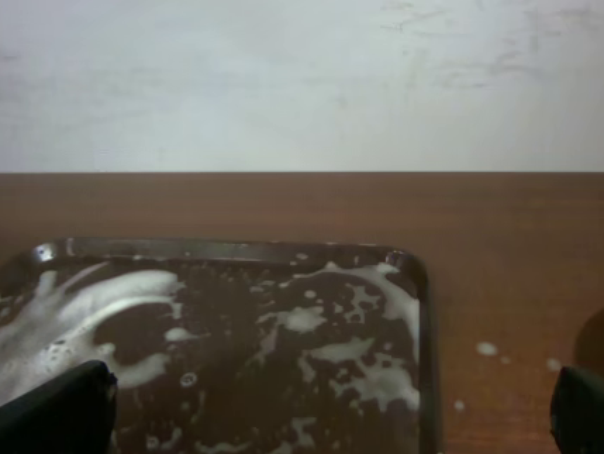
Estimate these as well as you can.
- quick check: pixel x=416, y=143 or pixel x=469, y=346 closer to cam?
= pixel x=469, y=346
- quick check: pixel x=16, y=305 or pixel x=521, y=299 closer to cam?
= pixel x=521, y=299
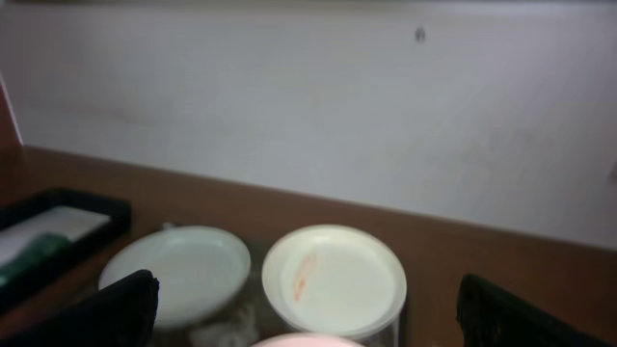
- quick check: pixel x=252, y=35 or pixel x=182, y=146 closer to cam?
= pixel x=252, y=35
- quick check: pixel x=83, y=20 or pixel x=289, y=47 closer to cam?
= pixel x=289, y=47
